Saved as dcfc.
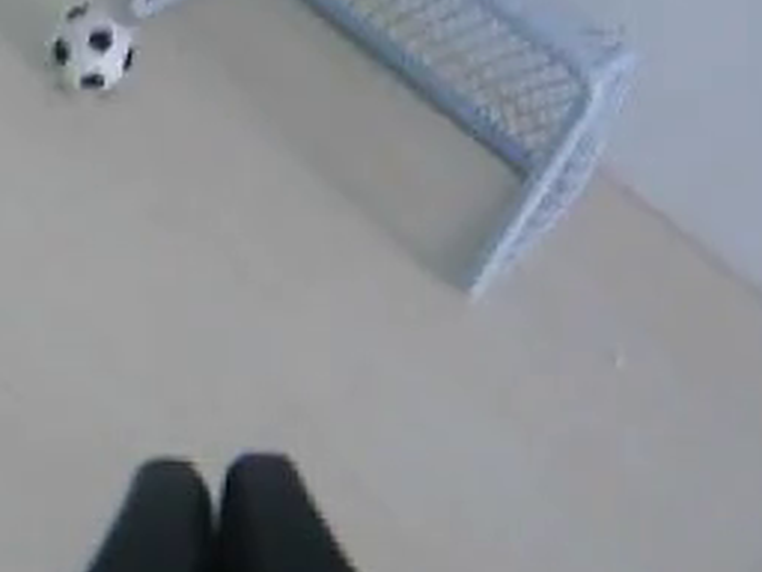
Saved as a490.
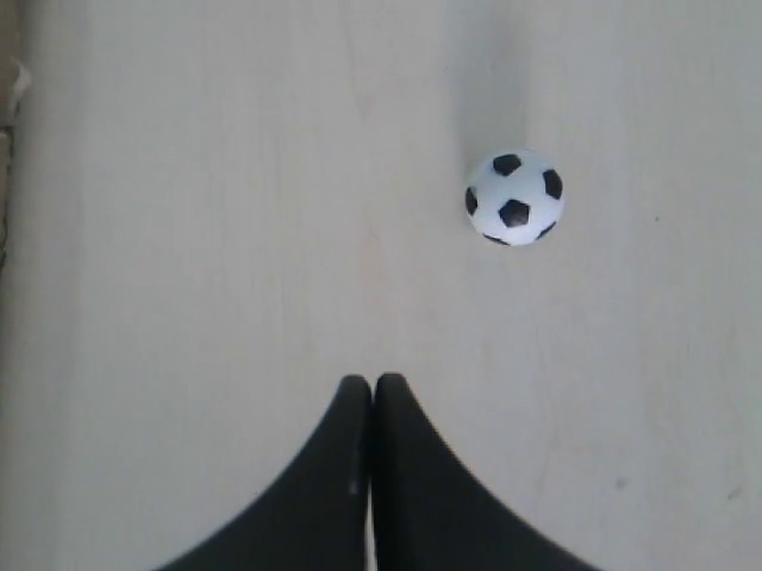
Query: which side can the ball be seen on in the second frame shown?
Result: right
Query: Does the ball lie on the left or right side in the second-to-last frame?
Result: left
